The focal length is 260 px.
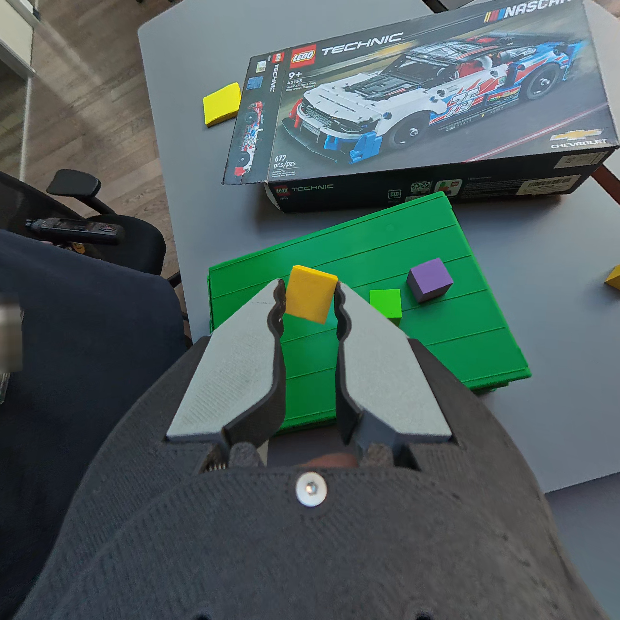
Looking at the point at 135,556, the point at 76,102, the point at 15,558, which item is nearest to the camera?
the point at 135,556

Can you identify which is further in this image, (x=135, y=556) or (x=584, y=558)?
(x=584, y=558)

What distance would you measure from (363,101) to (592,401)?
448mm

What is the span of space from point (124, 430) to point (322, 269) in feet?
0.72

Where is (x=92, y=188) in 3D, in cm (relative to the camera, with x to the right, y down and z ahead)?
(-67.0, -37.5, 80.3)

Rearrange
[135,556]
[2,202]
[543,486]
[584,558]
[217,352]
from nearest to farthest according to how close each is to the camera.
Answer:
[135,556] < [217,352] < [543,486] < [584,558] < [2,202]

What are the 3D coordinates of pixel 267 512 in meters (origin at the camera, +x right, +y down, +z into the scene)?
(-0.008, 0.036, 0.047)

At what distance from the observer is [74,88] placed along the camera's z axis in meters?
2.25

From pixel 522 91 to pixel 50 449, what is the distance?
0.59 metres

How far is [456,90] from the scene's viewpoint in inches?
12.98

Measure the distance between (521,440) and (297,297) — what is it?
298mm

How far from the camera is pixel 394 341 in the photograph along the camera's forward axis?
0.09 meters

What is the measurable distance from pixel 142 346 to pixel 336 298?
0.921 ft

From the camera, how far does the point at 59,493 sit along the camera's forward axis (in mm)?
206

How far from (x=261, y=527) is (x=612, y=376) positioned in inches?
15.41

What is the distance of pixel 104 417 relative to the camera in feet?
0.81

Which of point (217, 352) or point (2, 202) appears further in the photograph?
point (2, 202)

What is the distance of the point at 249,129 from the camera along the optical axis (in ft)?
1.28

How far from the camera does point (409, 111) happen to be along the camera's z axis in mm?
338

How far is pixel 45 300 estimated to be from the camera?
23.2 centimetres

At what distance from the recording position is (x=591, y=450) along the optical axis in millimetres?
256

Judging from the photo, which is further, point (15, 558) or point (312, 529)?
point (15, 558)

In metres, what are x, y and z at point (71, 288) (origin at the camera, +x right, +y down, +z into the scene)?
(-0.235, -0.022, 0.257)
